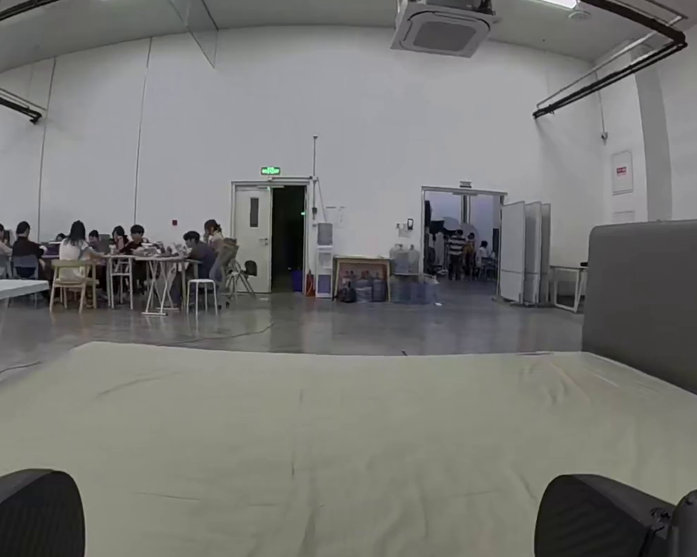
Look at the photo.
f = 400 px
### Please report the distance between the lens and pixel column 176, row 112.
Around 692.5 cm.

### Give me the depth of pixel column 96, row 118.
Around 676.3 cm.

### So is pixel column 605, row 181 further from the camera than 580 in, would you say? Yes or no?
No.

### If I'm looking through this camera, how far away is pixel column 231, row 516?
Around 47.6 cm.

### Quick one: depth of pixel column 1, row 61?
Around 594.6 cm.

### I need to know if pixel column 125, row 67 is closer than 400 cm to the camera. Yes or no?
No.

